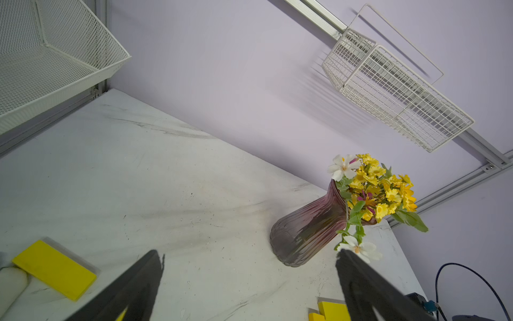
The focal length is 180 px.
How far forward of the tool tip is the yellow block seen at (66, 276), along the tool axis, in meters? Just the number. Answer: 0.086
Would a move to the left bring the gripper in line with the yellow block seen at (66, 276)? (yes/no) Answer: yes
